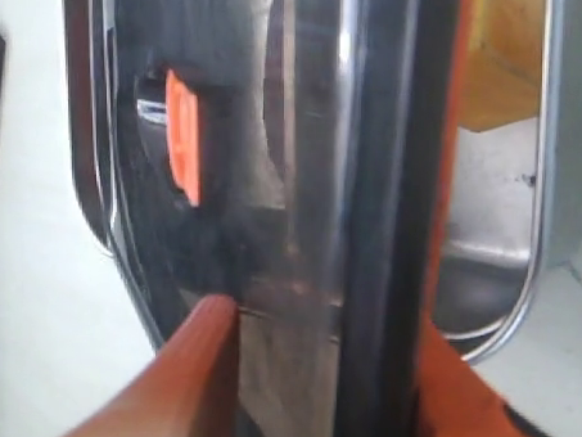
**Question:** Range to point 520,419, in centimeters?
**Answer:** 7.9 centimeters

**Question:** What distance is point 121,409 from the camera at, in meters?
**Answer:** 0.080 meters

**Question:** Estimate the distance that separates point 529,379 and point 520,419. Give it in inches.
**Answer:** 5.4 inches

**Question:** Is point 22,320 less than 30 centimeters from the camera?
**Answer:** no

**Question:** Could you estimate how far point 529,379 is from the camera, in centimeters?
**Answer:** 20.6 centimeters

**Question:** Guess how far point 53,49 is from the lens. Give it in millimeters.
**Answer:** 432 millimeters

